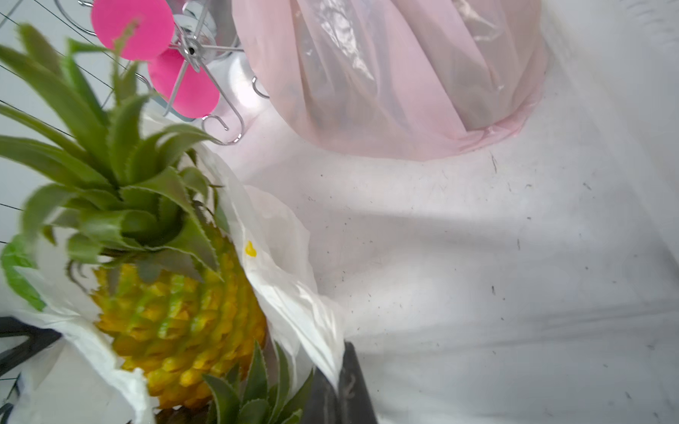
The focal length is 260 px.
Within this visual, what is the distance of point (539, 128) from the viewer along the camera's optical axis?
183mm

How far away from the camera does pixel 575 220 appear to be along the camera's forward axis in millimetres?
152

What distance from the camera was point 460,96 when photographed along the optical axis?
0.143 m

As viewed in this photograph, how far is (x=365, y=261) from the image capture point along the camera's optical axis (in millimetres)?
210

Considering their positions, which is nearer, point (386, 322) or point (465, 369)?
point (465, 369)

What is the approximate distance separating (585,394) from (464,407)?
0.189 ft

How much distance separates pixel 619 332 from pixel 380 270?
0.428ft

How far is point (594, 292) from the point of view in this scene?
13.7cm

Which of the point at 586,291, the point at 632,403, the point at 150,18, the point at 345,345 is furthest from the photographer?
the point at 150,18

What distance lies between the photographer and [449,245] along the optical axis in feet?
0.600

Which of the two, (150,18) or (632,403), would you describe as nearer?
(632,403)

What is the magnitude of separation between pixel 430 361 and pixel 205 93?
0.412 metres

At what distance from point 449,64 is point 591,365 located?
0.159 meters

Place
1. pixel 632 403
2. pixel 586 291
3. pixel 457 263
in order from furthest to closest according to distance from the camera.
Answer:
pixel 457 263 → pixel 586 291 → pixel 632 403

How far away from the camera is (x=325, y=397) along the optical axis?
6.7 cm

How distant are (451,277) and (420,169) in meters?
0.086

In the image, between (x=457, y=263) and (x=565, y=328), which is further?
(x=457, y=263)

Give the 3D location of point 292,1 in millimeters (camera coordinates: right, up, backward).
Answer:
(-31, 130, -169)

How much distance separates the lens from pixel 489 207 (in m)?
0.179

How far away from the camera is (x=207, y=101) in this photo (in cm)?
38.2

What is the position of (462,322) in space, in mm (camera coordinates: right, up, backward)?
(78, -66, -162)

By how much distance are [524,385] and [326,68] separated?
8.69 inches

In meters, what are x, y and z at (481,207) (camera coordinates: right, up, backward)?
(0.101, 0.003, -0.182)
